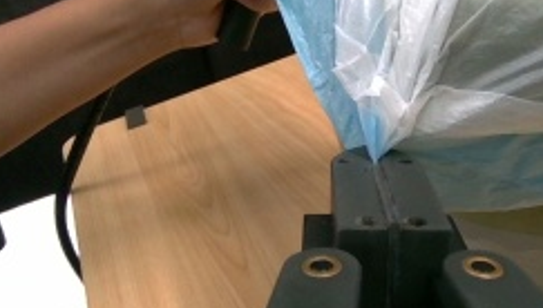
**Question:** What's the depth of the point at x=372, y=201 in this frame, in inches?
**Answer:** about 3.4 inches

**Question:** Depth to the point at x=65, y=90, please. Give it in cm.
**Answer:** about 34.3 centimetres

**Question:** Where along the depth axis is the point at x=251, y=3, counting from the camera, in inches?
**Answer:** about 12.4 inches

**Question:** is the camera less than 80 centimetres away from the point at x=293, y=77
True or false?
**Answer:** true

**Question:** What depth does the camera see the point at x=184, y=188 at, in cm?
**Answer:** about 41.9 centimetres

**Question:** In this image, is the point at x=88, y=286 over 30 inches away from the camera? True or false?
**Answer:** false

